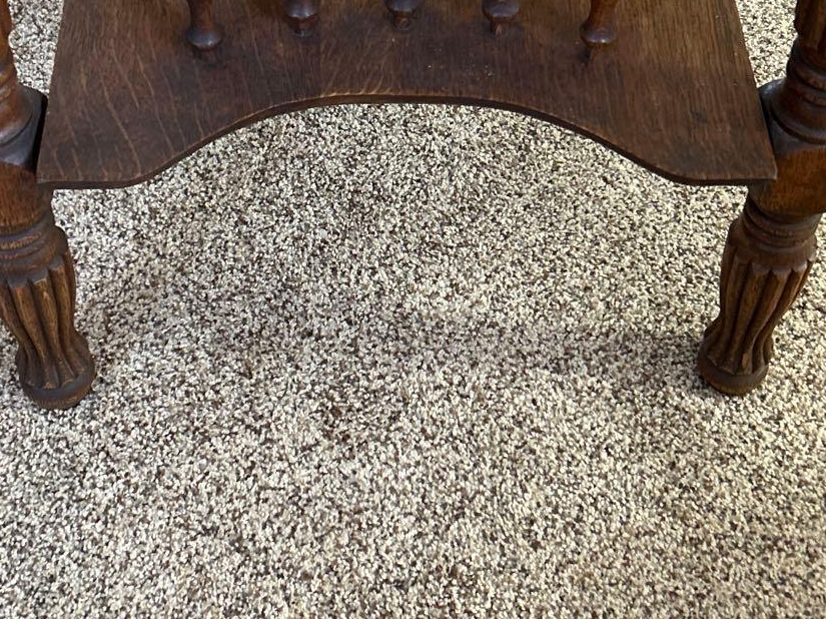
<question>So how far away from us is pixel (565, 42) in this picture?
(1) 5 feet
(2) 10 feet</question>
<answer>(1)</answer>
<question>Of pixel (301, 8) and pixel (230, 246), which lies nearer to the camera?
(1) pixel (301, 8)
(2) pixel (230, 246)</question>
<answer>(1)</answer>
<question>What depth would a depth sensor at the camera report for pixel (10, 146)?
(1) 4 feet
(2) 3 feet</question>
<answer>(1)</answer>
<question>What's the camera's distance to the carved table foot located at (38, 306)? Give it in feet.</question>
<answer>5 feet</answer>
